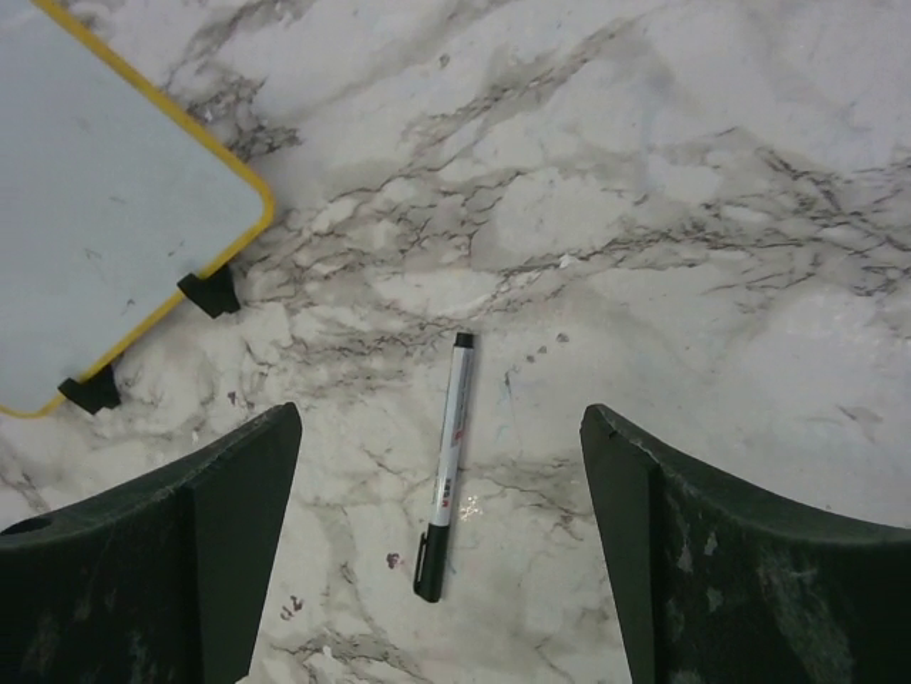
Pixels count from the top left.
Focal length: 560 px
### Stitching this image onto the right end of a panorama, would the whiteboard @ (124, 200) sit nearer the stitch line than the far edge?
yes

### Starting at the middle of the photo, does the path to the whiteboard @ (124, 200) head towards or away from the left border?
towards

